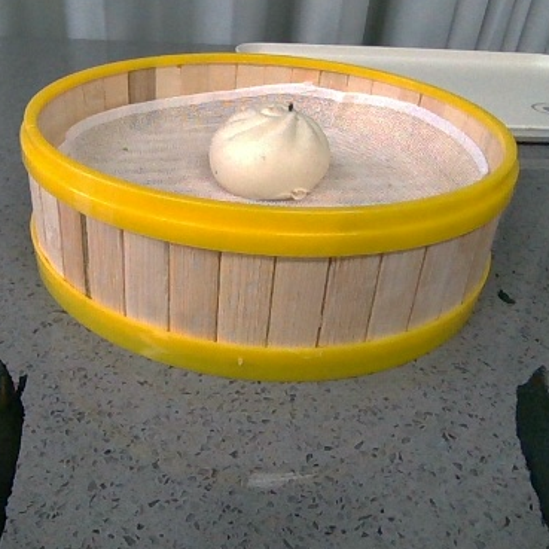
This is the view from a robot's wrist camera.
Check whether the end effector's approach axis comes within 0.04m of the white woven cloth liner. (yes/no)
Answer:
no
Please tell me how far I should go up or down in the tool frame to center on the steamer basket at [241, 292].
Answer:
The TCP, moving up or down in the end effector's frame to center on the steamer basket at [241, 292], needs to go 0.031m down.
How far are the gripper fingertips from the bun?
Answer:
Distance from the fingertips to the bun: 0.188m.
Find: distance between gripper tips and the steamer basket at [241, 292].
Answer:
The steamer basket is located 0.094m from the end effector's fingertips.
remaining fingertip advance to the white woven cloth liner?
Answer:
The approach-axis offset between the TCP and the white woven cloth liner is 0.245m.
